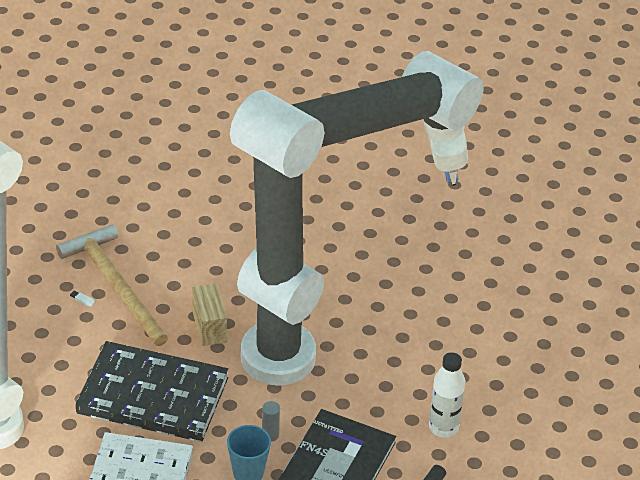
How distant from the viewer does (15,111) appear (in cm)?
365.3

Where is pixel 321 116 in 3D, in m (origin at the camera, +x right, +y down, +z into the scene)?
(0.002, -0.186, 2.862)

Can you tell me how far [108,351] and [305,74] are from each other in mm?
854

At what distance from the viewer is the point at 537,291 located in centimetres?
335.1

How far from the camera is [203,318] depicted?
3.188 metres

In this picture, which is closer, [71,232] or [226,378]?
[226,378]

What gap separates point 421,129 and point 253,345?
691 mm

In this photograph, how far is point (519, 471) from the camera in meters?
3.051

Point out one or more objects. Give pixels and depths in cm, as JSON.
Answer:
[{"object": "hammer", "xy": [113, 276], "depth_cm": 330.2}, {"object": "cup", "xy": [248, 451], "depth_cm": 302.7}]

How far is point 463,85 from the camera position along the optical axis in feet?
10.028

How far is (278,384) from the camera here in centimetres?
315.8

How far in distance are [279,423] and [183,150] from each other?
28.72 inches

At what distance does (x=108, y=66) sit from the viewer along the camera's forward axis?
12.351 ft

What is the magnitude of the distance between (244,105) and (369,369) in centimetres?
59.6

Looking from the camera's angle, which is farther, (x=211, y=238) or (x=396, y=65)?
(x=396, y=65)

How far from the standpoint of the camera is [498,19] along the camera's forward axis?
12.890 ft

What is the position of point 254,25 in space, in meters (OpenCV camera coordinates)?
(-0.134, -0.439, 3.881)

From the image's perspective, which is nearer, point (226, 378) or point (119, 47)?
point (226, 378)
